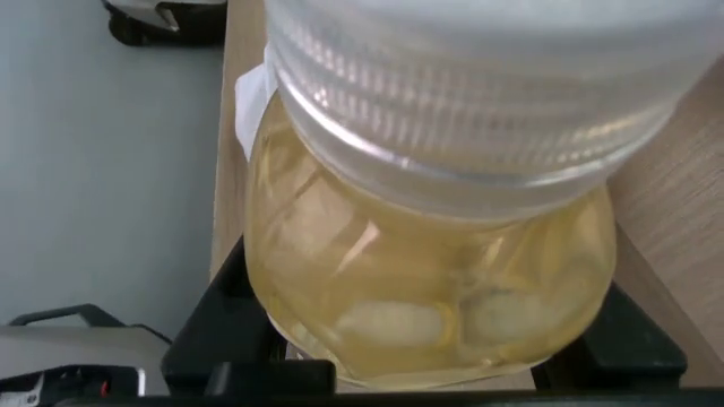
The spot at pixel x=675, y=135 — depth? Tell me briefly.
Answer:
16 in.
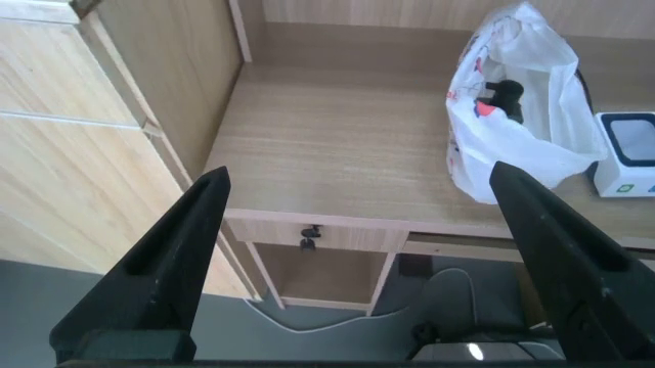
The spot at pixel x=29, y=212 — depth? Tell me briefly.
Answer:
28 in.
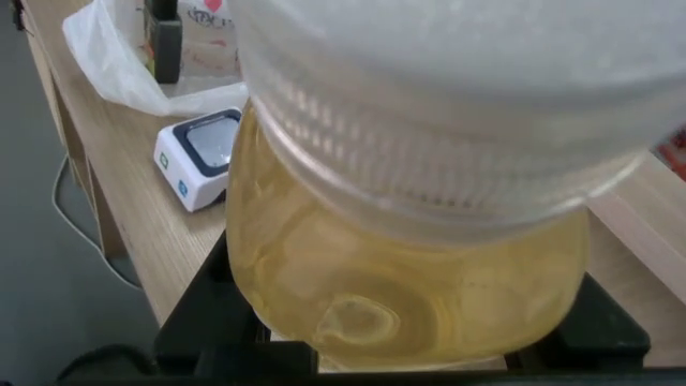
The spot at pixel x=109, y=128 — depth? Tell me briefly.
Answer:
18 in.
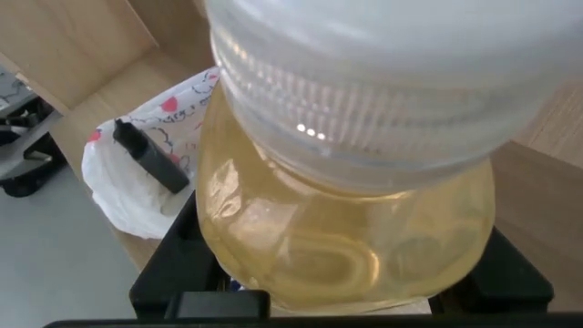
The spot at pixel x=104, y=137 — depth? Tell me briefly.
Answer:
17 in.
